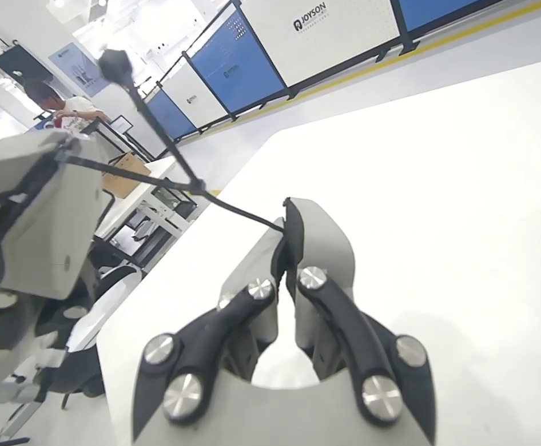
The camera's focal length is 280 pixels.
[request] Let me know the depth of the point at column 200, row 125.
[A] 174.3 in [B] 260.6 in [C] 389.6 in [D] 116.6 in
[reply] [A] 174.3 in
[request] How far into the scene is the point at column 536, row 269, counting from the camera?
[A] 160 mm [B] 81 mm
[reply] [A] 160 mm
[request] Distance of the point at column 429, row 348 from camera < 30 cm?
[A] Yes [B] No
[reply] [A] Yes
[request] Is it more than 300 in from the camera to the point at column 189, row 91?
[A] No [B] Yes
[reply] [A] No
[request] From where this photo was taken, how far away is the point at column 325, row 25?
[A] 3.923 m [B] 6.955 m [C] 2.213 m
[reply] [C] 2.213 m
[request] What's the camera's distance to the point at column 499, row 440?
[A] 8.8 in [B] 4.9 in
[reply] [B] 4.9 in
